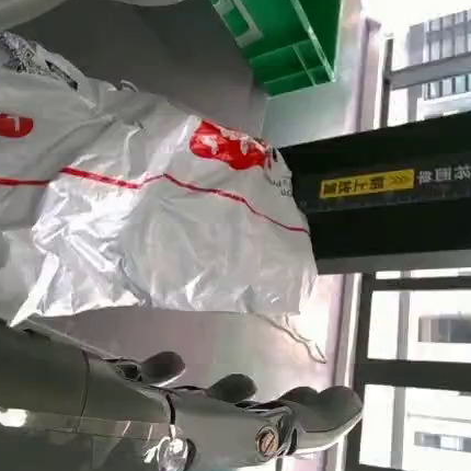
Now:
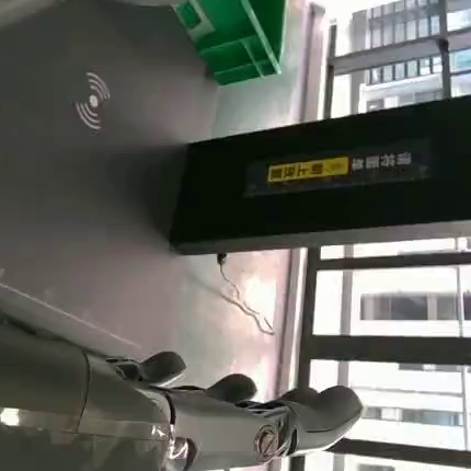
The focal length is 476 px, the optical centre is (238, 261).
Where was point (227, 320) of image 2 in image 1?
[274, 348]
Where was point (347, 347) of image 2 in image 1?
[404, 373]
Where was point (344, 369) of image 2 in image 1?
[400, 396]
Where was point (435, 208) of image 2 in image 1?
out of view
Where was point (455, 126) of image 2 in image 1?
out of view
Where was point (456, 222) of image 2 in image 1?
out of view
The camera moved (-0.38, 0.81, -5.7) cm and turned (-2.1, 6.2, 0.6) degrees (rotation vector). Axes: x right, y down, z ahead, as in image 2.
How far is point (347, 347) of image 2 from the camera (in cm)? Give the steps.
Match in image 1: (404, 373)
Lens distortion: small
Without the rotation = (404, 373) rotated by (2.1, -6.2, -0.6) degrees = (348, 350)
Disparity in y = 350 - 347 = 3 px, too small to triangulate
Estimated depth ≈ 346.8 cm
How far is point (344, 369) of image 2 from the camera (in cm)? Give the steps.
Match in image 1: (400, 396)
Lens distortion: small
Without the rotation = (400, 396) rotated by (2.1, -6.2, -0.6) degrees = (344, 372)
Disparity in y = 372 - 369 = 3 px, too small to triangulate
Estimated depth ≈ 355.2 cm
